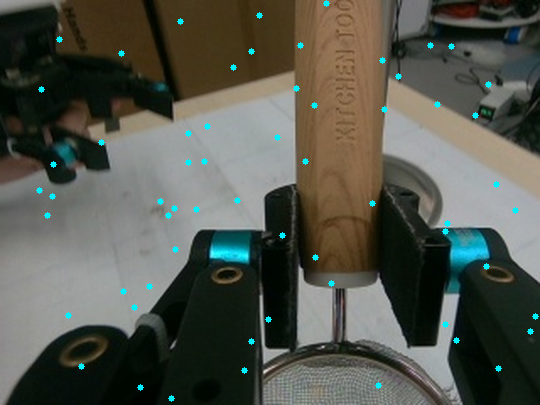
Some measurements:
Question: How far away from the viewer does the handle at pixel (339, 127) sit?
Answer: 94 mm.

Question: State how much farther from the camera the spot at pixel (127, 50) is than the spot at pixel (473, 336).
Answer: 1635 mm.

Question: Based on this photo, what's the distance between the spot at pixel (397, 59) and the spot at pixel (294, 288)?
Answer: 2524 mm.

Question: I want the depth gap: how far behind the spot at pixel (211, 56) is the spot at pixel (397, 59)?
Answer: 494 mm.

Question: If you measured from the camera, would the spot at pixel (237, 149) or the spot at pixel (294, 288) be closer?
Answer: The spot at pixel (294, 288).

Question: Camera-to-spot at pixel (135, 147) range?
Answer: 487 mm.

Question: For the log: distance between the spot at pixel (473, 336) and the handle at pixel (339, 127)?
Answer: 56 mm.

